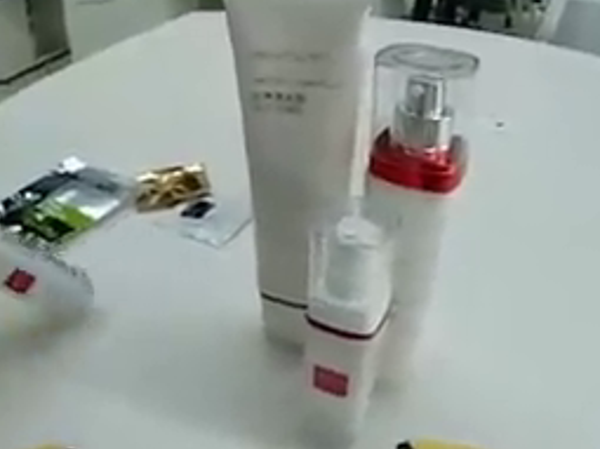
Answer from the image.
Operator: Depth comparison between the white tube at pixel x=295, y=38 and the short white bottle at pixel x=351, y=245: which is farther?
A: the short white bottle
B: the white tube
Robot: B
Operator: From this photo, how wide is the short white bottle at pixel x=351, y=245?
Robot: 3 centimeters
